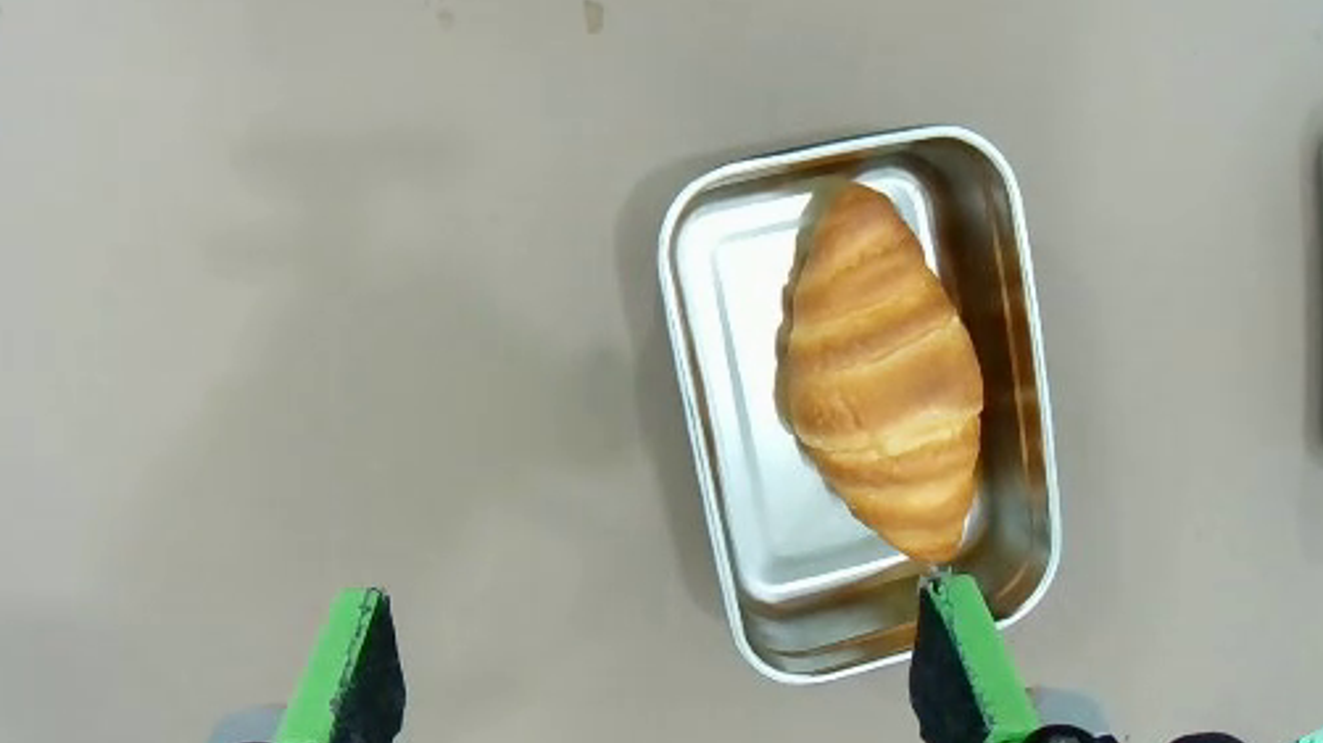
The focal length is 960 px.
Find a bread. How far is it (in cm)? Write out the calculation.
Position in the image: (878, 357)
Opposite edges: (872, 524), (893, 209)
Size in the image = √((893 − 872)² + (524 − 209)²) = 316 px
Real size ≈ 11.5 cm
Distance from the camera = focal length × real size ÷ size in the image = 960 × 11.5 ÷ 316 = 34.9 cm
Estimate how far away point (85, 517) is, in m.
0.352
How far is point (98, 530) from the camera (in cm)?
35.3
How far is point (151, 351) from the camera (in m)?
0.345
